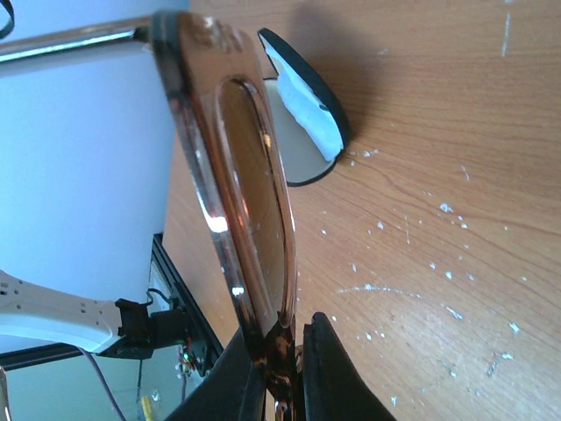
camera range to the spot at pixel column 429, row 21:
23.4 centimeters
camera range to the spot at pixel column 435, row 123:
23.2 centimeters
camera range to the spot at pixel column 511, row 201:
19.2 centimeters
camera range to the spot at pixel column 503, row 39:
19.6 centimeters
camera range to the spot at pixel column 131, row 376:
93.2 centimeters
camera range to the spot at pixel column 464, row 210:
21.5 centimeters
